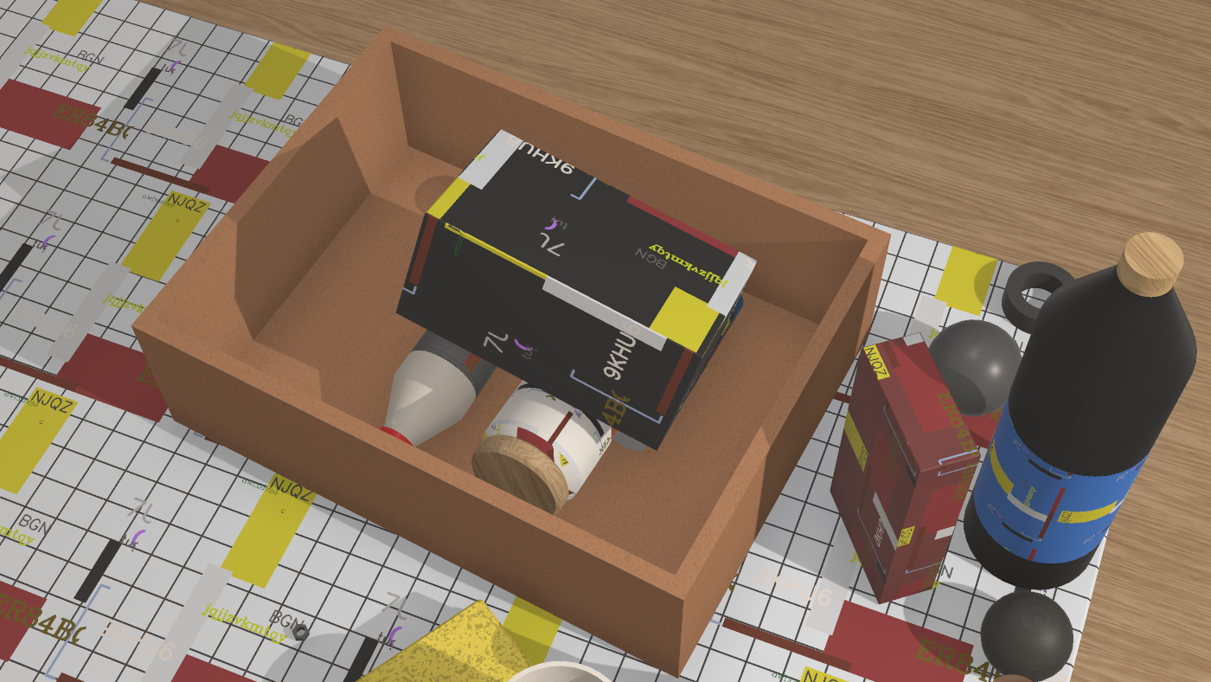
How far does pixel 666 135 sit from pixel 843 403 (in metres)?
1.265

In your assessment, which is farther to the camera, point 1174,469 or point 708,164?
point 1174,469

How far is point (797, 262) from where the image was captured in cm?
114.9

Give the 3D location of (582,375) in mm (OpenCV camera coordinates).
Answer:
(-14, 21, 1003)

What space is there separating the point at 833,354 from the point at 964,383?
3.88 inches

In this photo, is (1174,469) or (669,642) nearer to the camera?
(669,642)

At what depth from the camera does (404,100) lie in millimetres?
1244

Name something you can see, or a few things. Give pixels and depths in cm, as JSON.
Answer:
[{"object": "bottle", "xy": [1081, 416], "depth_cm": 90.5}, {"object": "ball", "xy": [977, 364], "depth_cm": 110.3}]

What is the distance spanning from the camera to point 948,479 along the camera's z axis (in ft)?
3.103

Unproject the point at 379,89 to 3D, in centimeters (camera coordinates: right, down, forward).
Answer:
(-16.6, -18.5, 120.8)

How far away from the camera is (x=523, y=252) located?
977 millimetres

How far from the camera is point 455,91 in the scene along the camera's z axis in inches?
47.23

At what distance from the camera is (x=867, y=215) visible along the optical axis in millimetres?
2292

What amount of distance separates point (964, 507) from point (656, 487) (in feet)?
0.688

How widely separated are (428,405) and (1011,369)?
394mm

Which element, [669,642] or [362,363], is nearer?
[669,642]

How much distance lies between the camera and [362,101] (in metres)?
1.192

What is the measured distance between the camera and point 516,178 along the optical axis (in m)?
1.023
